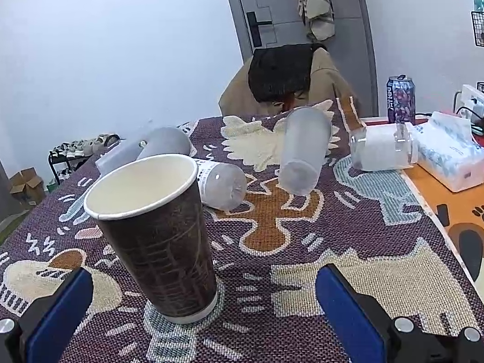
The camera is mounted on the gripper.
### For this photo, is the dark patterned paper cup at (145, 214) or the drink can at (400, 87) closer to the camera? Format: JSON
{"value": "dark patterned paper cup"}

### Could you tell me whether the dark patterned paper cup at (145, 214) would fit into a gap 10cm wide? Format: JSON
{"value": true}

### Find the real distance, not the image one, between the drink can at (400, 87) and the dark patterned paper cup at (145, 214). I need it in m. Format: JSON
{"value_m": 0.542}

